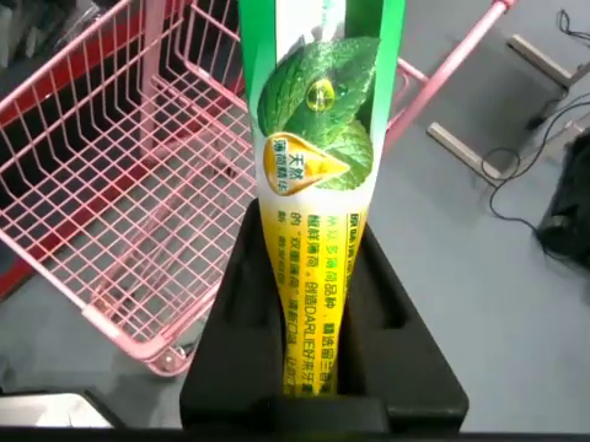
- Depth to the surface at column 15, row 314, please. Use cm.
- I'd say 98.6 cm.
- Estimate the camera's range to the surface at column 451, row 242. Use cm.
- Its depth is about 136.0 cm.
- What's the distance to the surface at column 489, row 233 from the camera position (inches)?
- Depth: 55.7 in.
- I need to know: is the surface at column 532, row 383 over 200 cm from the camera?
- No.
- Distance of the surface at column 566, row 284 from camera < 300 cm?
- Yes.
